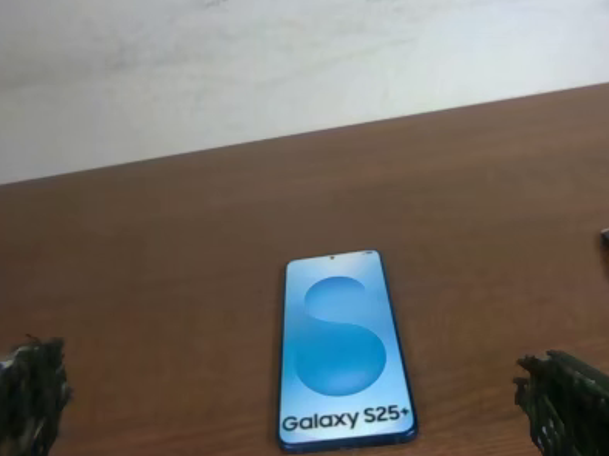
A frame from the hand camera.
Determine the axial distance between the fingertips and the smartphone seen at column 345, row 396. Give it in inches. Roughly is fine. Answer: I'd say 5 inches.
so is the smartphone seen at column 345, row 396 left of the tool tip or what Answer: no
